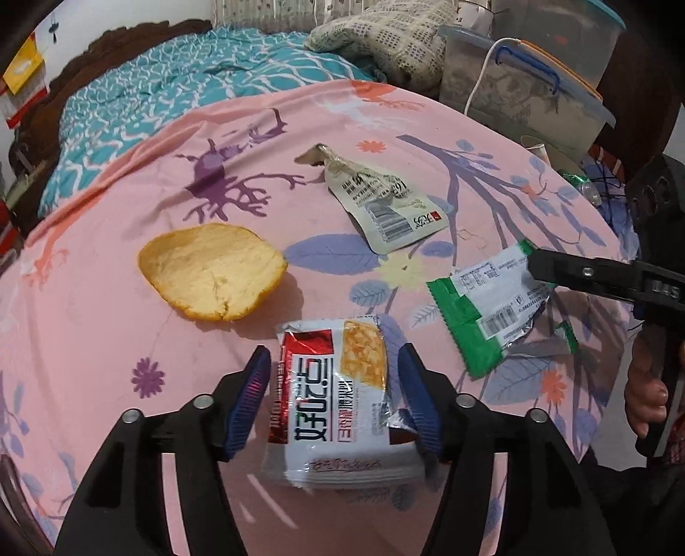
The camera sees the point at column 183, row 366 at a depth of one hundred twenty-seven millimetres.
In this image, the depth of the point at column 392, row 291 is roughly one hundred fifty-eight millimetres.
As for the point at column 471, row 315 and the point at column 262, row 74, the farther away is the point at column 262, row 74.
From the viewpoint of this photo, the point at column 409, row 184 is two hundred seven millimetres away.
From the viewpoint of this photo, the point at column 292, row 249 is one hundred seventy-four millimetres away.
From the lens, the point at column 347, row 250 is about one hundred seventy-four millimetres away.
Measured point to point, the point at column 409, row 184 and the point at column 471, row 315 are one hundred twenty-seven millimetres apart.
